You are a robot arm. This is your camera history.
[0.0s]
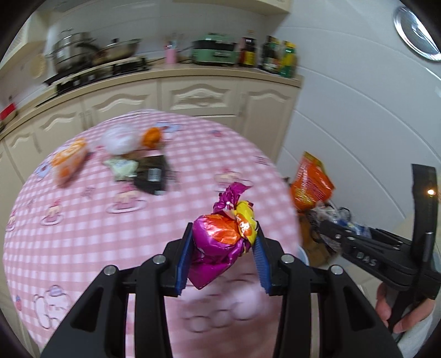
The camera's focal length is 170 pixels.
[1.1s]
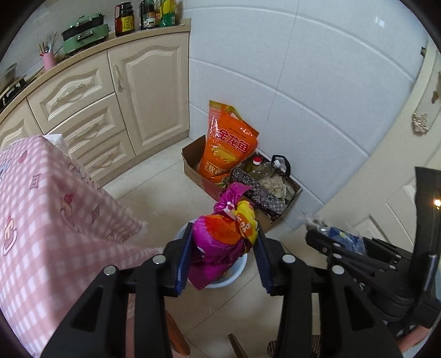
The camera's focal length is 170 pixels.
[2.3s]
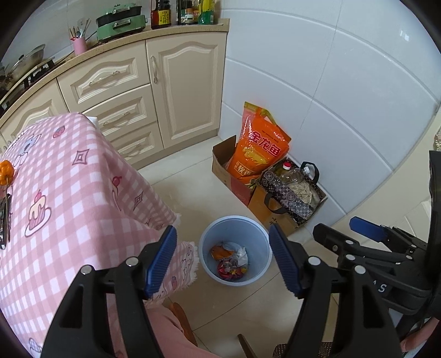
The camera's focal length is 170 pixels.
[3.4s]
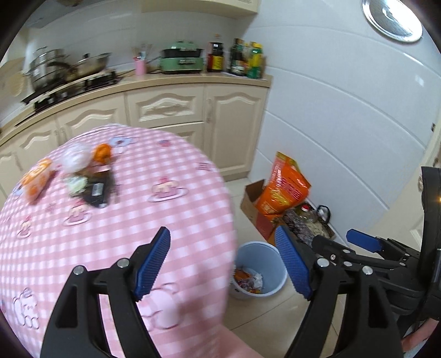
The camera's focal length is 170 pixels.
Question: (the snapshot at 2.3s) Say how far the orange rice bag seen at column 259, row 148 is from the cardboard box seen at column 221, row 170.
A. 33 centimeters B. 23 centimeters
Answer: B. 23 centimeters

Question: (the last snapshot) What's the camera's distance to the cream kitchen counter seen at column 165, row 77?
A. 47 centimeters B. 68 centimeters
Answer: B. 68 centimeters

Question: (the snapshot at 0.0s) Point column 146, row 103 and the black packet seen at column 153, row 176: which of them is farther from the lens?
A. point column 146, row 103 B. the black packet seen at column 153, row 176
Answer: A. point column 146, row 103

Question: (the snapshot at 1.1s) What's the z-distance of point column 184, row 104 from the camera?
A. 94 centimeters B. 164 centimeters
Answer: A. 94 centimeters

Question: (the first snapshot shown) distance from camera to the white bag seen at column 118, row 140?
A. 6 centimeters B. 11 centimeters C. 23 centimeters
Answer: C. 23 centimeters

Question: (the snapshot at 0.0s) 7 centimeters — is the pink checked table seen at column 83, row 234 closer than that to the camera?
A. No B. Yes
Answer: A. No

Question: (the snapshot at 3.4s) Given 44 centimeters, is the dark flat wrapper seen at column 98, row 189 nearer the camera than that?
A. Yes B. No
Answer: A. Yes

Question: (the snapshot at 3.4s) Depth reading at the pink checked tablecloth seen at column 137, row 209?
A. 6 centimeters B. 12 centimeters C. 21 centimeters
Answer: C. 21 centimeters

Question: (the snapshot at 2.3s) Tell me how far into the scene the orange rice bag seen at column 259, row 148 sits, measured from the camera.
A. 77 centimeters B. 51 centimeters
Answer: A. 77 centimeters

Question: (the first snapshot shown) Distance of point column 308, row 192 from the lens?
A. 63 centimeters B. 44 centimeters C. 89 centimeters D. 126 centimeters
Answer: C. 89 centimeters

